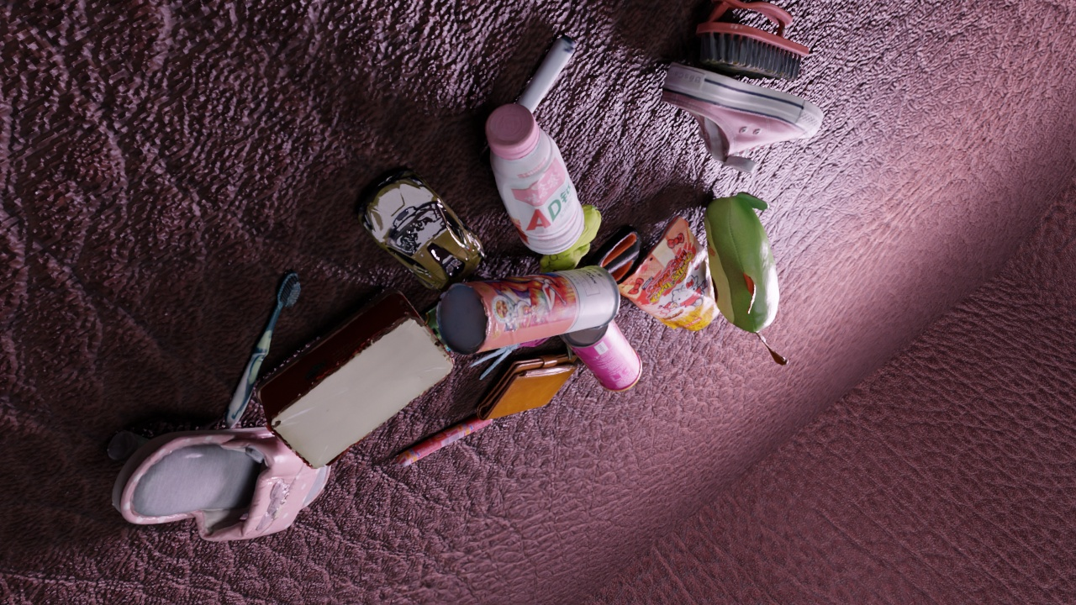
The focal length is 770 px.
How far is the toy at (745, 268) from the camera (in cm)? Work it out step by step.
Edge pixels: (754, 195), (776, 363)
Physical size across the line of sight ≈ 22.9 cm
Size in pixels = √((776 − 754)² + (363 − 195)²) = 169 px
Distance from the camera = focal length × physical size / size in pixels = 770 × 22.9 / 169 = 104.3 cm
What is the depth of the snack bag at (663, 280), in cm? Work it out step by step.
Edge pixels: (685, 219), (622, 295)
Physical size across the line of sight ≈ 13.8 cm
Size in pixels = √((685 − 622)² + (295 − 219)²) = 99 px
Distance from the camera = focal length × physical size / size in pixels = 770 × 13.8 / 99 = 107.3 cm
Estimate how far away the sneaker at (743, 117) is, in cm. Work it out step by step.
Edge pixels: (662, 87), (817, 131)
Physical size across the line of sight ≈ 17.0 cm
Size in pixels = √((817 − 662)² + (131 − 87)²) = 161 px
Distance from the camera = focal length × physical size / size in pixels = 770 × 17.0 / 161 = 81.3 cm
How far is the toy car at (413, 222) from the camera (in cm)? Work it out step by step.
Edge pixels: (374, 185), (466, 276)
Physical size across the line of sight ≈ 11.5 cm
Size in pixels = √((466 − 374)² + (276 − 185)²) = 129 px
Distance from the camera = focal length × physical size / size in pixels = 770 × 11.5 / 129 = 68.6 cm
